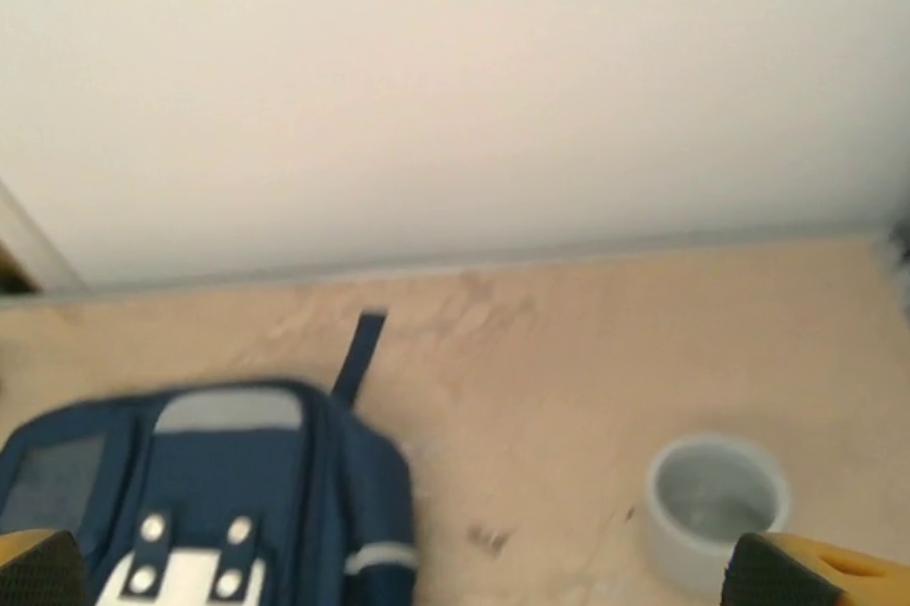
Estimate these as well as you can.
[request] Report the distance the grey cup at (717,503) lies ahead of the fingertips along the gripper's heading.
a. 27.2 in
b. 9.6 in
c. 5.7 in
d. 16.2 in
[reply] b
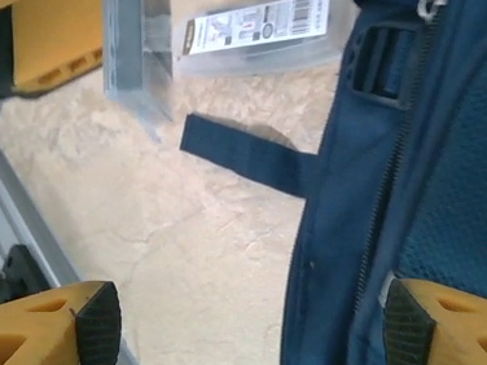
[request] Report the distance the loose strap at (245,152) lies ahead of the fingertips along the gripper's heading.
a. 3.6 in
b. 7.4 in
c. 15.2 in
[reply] b
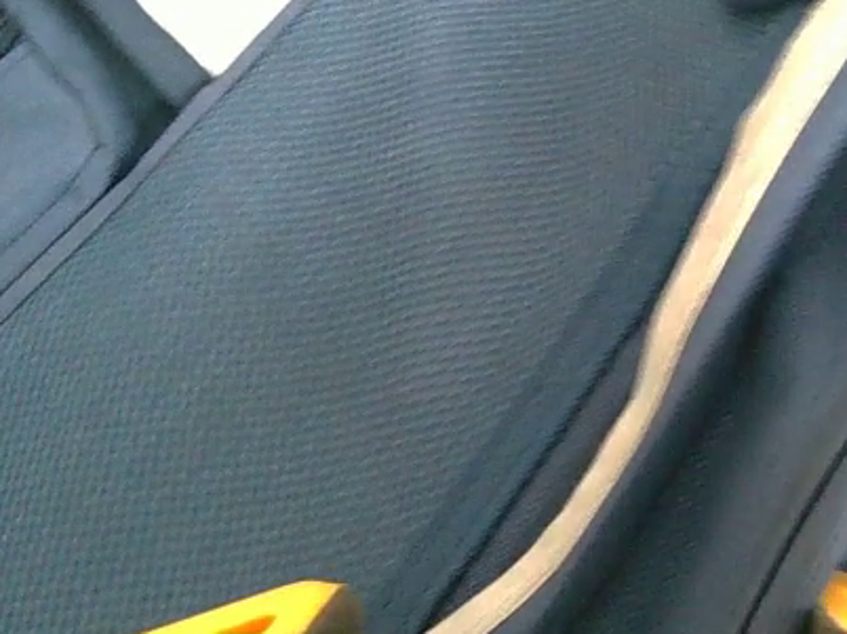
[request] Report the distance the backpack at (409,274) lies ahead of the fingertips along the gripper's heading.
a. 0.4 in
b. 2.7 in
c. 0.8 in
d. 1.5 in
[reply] b
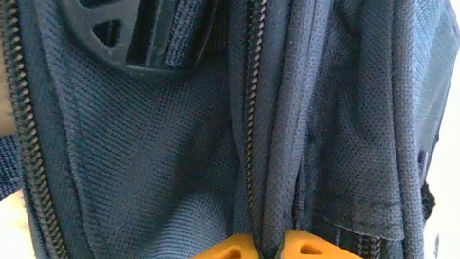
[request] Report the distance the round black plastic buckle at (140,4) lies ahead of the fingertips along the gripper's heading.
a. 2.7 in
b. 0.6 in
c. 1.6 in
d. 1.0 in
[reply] b
